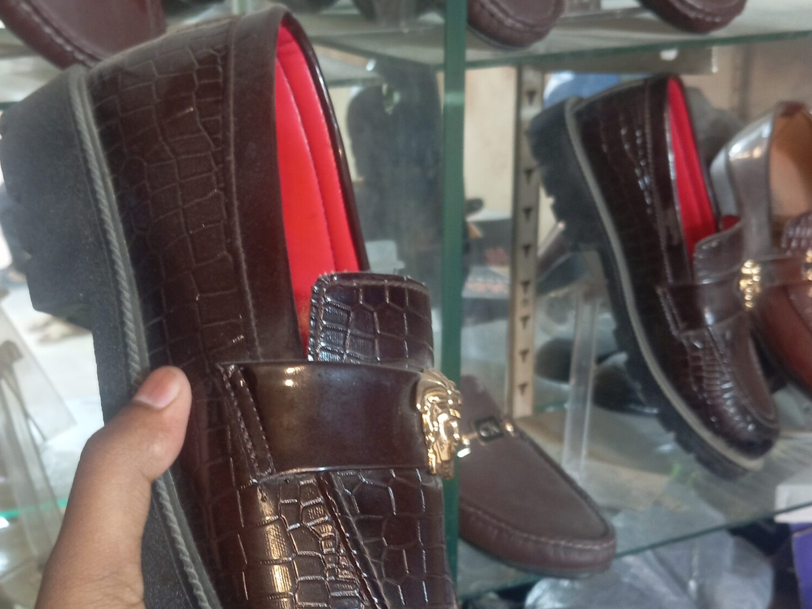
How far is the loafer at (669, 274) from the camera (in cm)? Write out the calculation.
Edge pixels: (599, 92), (750, 470)
Physical span: about 29.1 cm
Span in the image = sqrt((750 - 599)^2 + (470 - 92)^2) = 407 px
Focal length: about 1130 px
Distance = focal length * physical span / span in the image = 1130 * 29.1 / 407 = 80.8 cm
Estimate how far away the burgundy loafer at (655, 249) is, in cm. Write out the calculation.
Edge pixels: (600, 92), (756, 468)
Physical span: about 29.1 cm
Span in the image = sqrt((756 - 600)^2 + (468 - 92)^2) = 407 px
Distance = focal length * physical span / span in the image = 1130 * 29.1 / 407 = 80.8 cm
